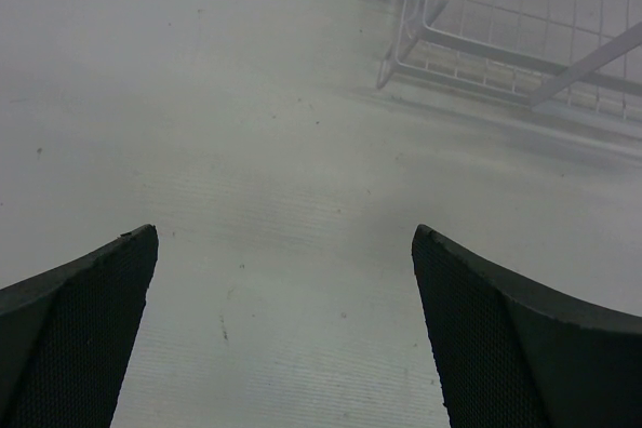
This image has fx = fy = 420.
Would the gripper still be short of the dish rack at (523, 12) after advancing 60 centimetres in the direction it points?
nope
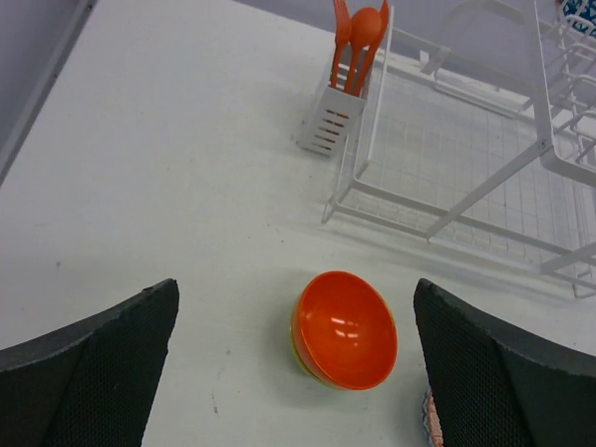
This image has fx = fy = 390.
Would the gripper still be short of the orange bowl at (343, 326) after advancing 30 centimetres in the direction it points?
nope
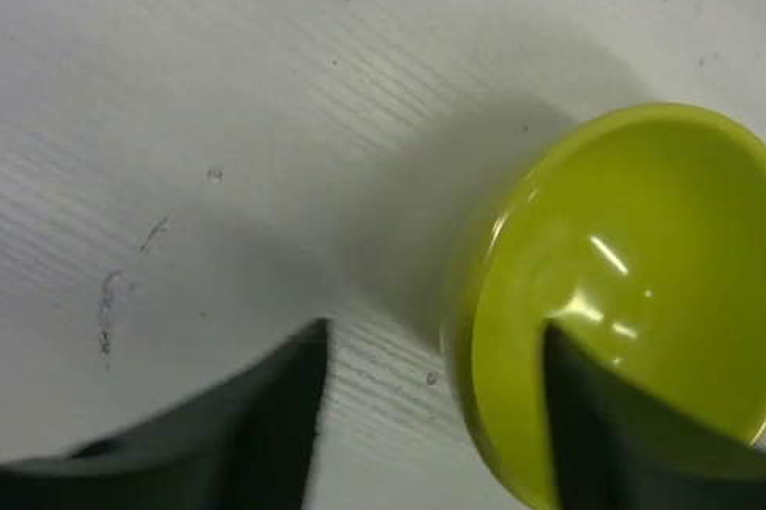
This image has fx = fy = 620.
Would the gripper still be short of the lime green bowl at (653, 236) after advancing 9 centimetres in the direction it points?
nope
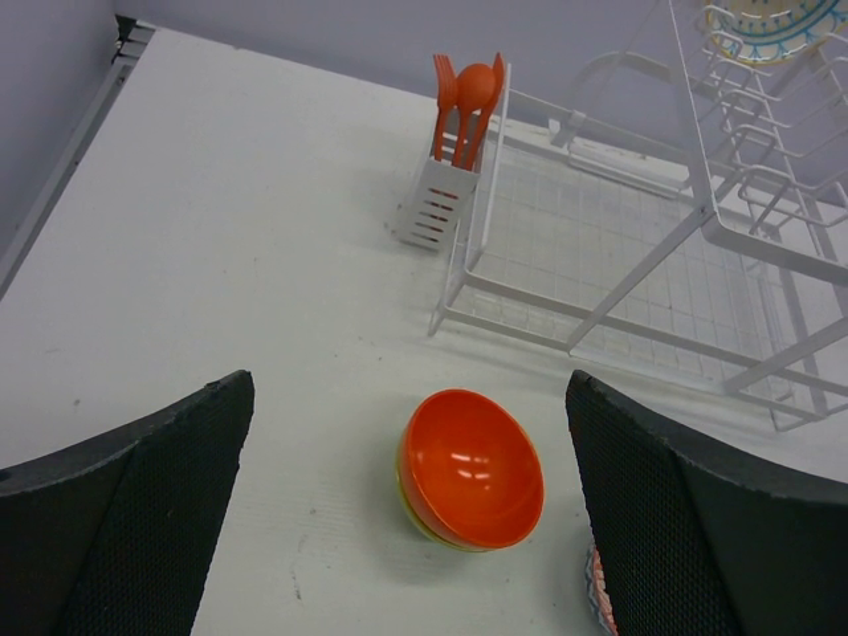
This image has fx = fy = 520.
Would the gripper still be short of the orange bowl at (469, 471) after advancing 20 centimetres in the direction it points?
nope
